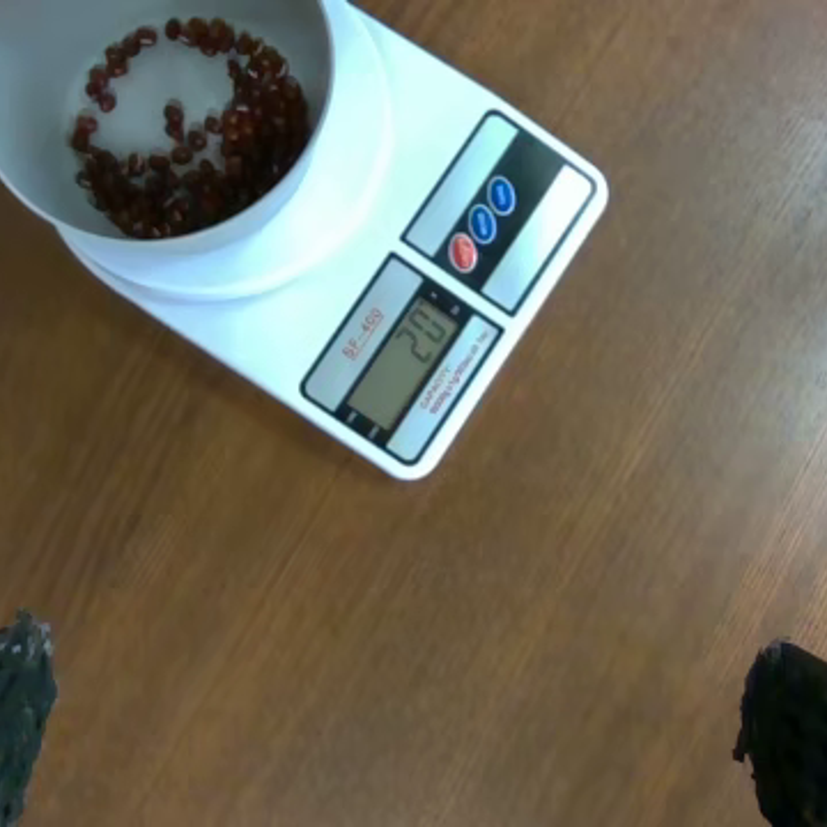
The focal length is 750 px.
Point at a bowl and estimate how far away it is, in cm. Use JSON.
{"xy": [37, 37], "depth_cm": 25.9}
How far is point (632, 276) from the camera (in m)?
0.32
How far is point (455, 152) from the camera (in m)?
0.30
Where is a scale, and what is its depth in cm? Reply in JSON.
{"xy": [366, 306], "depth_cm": 29.7}
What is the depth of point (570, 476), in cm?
31.1
